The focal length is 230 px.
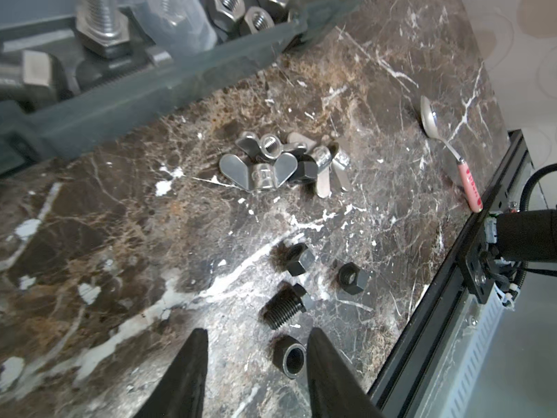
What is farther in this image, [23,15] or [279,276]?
[279,276]

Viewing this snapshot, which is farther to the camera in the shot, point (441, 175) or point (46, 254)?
point (441, 175)

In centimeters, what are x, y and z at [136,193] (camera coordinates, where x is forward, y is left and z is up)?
(12.7, 8.1, 0.8)

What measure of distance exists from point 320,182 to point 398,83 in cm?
19.6

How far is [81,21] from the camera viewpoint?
0.108 metres

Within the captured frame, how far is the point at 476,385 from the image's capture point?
0.984 ft

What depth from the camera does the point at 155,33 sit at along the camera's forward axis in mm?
127

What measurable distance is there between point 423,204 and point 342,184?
15.2 cm

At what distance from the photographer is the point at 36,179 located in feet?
0.338

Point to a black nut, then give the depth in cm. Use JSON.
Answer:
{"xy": [290, 357], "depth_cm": 16.3}

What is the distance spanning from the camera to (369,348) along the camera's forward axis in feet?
0.708

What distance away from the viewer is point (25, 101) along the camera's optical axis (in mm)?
95

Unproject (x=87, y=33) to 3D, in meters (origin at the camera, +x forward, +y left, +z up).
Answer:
(0.110, 0.097, 0.083)

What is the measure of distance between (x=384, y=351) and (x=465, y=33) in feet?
1.671

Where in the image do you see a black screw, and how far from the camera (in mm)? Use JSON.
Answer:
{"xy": [283, 308], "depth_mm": 160}

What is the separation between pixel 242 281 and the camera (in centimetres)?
15.7

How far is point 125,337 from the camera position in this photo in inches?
4.58

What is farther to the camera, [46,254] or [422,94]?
[422,94]

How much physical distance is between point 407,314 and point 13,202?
0.313 meters
